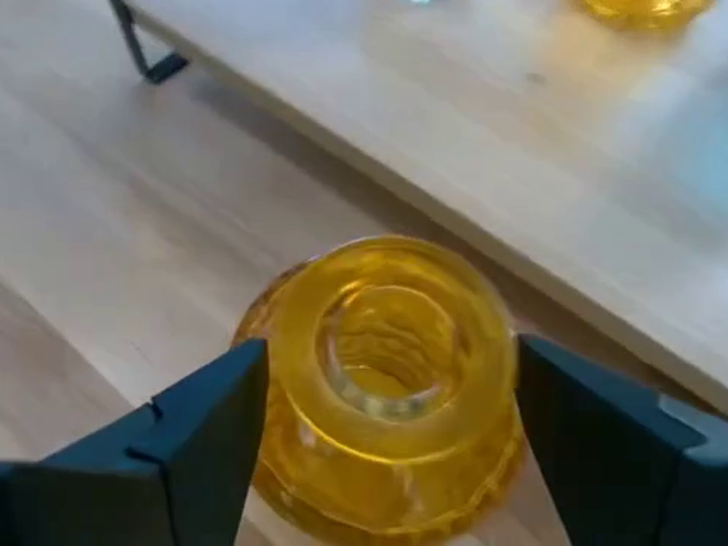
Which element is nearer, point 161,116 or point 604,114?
point 604,114

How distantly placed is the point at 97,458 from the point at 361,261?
0.060m

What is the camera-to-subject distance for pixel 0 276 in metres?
0.198

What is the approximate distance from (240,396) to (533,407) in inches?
2.15

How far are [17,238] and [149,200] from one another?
2.27 inches

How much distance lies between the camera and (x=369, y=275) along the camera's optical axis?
3.96 inches

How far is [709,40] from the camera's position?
0.755ft

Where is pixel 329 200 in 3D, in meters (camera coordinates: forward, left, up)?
(0.228, 0.016, 0.033)

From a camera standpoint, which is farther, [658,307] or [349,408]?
[658,307]

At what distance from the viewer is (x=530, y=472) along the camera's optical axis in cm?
17.8

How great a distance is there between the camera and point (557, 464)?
8.7cm

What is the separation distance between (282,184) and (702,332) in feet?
0.569

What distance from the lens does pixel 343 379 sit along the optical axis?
0.092 meters

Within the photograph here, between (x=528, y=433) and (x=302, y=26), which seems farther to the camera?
(x=302, y=26)

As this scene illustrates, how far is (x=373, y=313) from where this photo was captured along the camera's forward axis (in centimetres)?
10.3

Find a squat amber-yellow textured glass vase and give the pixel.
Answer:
[384, 381]

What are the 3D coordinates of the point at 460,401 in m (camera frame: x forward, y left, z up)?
(0.091, -0.018, -0.024)

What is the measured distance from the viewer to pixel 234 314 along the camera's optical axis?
198 millimetres
